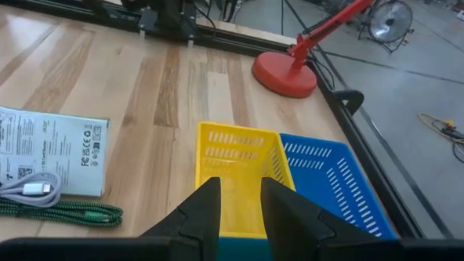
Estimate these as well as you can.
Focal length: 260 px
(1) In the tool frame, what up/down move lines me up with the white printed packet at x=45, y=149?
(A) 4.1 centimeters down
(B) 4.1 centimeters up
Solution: A
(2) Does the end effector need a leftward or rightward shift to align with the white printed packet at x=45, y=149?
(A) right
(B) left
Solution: B
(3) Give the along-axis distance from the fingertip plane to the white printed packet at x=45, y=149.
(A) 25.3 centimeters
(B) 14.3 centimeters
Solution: B
